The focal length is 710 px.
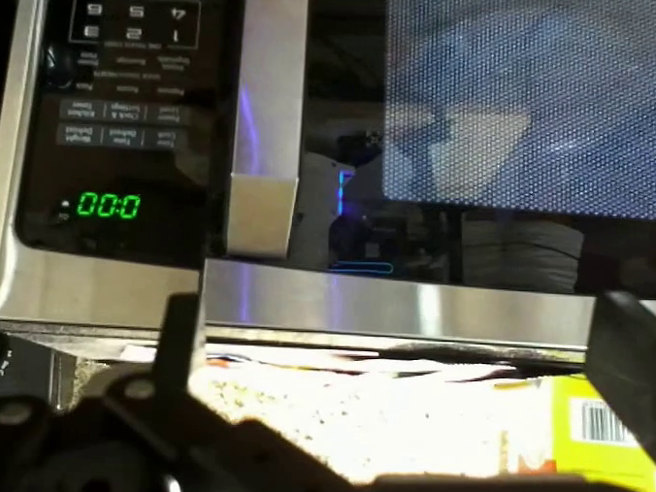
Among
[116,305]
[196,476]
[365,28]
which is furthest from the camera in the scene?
[365,28]

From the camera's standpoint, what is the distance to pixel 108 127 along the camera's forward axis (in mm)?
321

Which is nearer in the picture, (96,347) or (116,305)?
(116,305)

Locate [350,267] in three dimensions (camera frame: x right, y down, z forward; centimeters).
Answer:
(0.9, 0.9, 29.5)

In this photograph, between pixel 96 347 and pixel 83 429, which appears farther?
pixel 96 347

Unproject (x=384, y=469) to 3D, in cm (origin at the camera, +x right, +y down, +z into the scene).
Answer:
(5.2, 21.1, 67.9)

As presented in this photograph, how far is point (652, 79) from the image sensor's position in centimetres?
34.2

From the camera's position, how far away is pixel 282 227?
277 millimetres

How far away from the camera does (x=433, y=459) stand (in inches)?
26.93

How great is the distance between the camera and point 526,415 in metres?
0.411

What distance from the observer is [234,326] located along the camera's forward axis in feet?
0.907

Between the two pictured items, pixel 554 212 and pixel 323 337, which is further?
pixel 554 212

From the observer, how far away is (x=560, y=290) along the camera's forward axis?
302 millimetres

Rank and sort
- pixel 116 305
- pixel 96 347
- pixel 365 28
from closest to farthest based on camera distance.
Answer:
1. pixel 116 305
2. pixel 365 28
3. pixel 96 347

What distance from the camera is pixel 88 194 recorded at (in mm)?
313

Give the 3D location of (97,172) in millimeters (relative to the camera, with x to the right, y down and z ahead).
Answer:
(-105, -34, 316)

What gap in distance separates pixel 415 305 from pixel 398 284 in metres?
0.011

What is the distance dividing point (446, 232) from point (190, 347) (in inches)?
7.64

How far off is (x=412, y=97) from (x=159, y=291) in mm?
142

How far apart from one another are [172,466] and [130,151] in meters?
0.245

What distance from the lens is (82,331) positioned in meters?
0.299

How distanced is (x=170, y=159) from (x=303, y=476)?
252 millimetres

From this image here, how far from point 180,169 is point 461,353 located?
14.7cm
